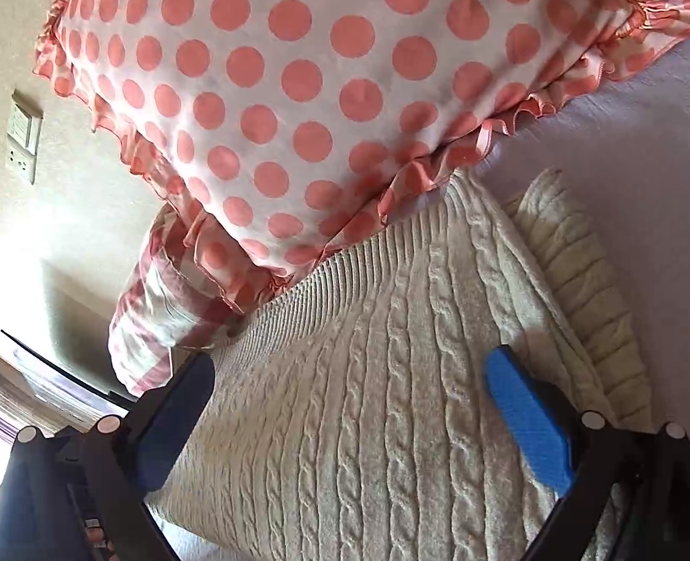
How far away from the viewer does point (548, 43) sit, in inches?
5.9

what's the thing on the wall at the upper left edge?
a wall outlet or switch plate

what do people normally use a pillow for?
It's for resting your head on while lying down or sleeping.

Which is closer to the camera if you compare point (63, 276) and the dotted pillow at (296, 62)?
dotted pillow at (296, 62)

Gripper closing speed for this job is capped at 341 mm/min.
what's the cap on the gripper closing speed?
It's capped at 341 mm/min.

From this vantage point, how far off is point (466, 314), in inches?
5.1

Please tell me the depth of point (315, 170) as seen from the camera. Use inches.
9.2

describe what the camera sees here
A gripper with blue pads is over a beige cable-knit item on a bed, with a ruffled polka dot pillow and a plaid one behind it.

